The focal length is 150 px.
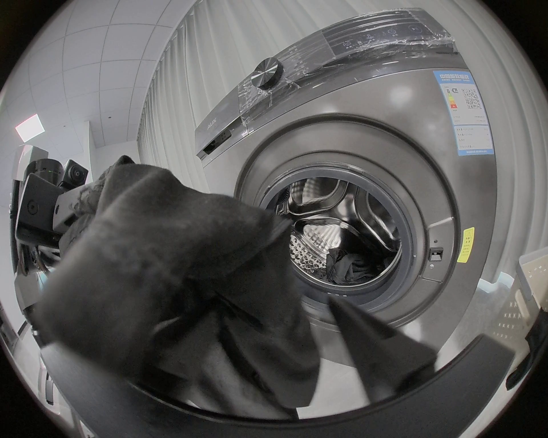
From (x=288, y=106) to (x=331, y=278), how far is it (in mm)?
421

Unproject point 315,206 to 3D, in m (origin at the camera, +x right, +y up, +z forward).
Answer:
(0.156, 0.048, 0.556)

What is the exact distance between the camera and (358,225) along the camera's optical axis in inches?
18.44

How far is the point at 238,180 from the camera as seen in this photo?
0.324 m

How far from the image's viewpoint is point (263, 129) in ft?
0.776

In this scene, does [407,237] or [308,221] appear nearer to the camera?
[407,237]

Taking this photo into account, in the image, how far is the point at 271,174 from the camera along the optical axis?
27.8 cm

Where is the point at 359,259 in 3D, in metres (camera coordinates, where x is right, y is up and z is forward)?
(0.233, -0.114, 0.369)

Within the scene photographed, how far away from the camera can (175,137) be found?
123.9 cm

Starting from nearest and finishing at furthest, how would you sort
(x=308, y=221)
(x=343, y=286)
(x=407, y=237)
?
(x=407, y=237), (x=343, y=286), (x=308, y=221)

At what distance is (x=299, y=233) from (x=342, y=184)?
0.929ft

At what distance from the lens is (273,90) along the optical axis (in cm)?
19.0

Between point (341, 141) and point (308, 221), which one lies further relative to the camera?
point (308, 221)

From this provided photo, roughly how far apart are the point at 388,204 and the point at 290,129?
0.605ft

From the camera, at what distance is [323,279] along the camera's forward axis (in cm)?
42.1

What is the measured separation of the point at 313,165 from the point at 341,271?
0.962 feet

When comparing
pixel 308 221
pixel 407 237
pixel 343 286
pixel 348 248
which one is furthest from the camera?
pixel 308 221

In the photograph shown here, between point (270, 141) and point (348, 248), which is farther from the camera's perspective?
point (348, 248)

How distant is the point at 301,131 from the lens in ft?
0.688

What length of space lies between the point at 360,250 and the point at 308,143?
0.445 m

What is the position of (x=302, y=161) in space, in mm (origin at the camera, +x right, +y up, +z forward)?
(46, 94, 231)

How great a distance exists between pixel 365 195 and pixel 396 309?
0.334 metres

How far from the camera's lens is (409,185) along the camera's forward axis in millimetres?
151
